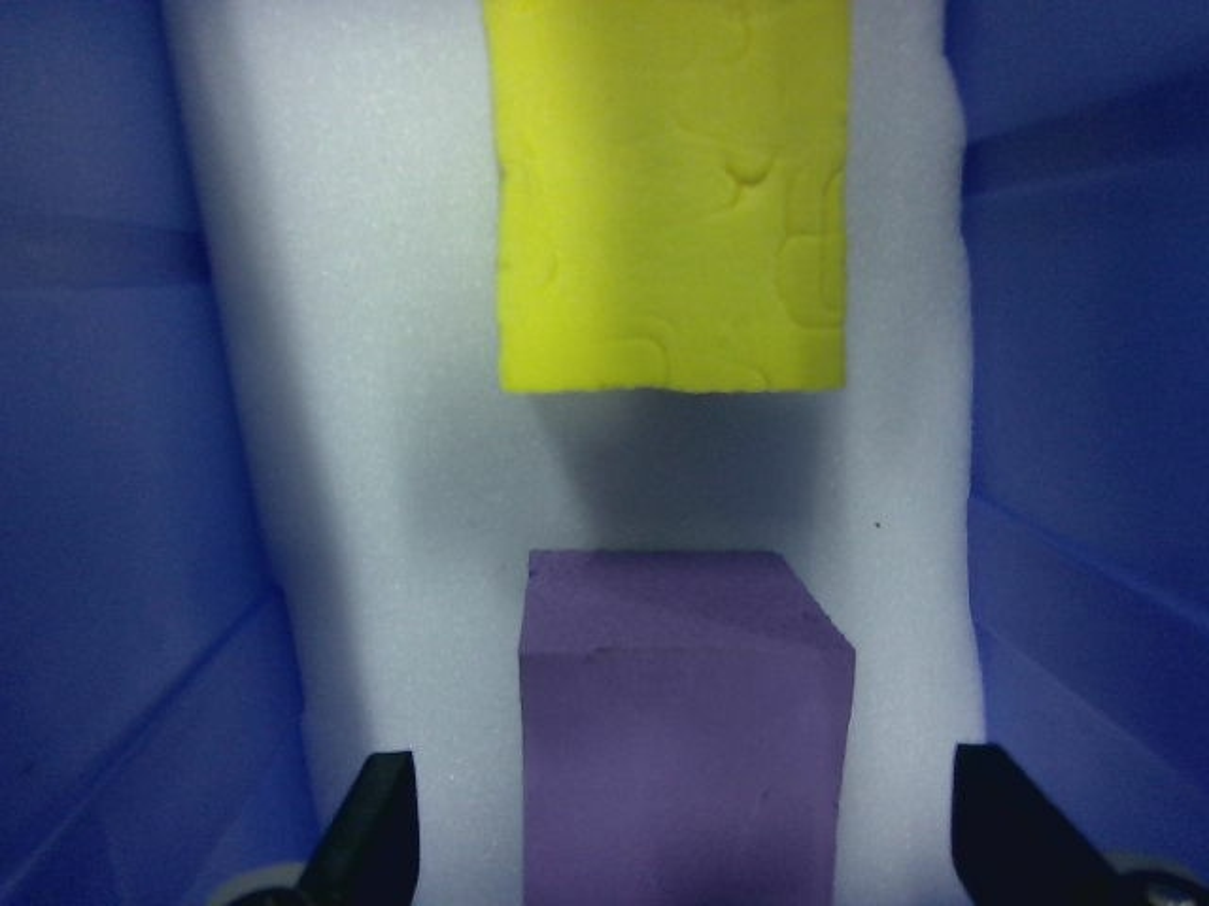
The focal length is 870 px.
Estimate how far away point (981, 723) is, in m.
0.23
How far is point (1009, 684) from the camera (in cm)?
21.0
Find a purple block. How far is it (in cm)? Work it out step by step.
Position in the image: (684, 725)
Edges: (522, 728), (847, 728)
Size in pixels = 847 - 522 = 325 px
Actual size ~ 5.9 cm
Distance from the camera = focal length * actual size / size in pixels = 870 * 5.9 / 325 = 15.8 cm
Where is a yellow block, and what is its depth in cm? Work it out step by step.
Position in the image: (665, 189)
Edges: (499, 197), (843, 197)
Size in pixels = 843 - 499 = 344 px
Actual size ~ 5.6 cm
Distance from the camera = focal length * actual size / size in pixels = 870 * 5.6 / 344 = 14.2 cm
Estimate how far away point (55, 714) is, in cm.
13.2
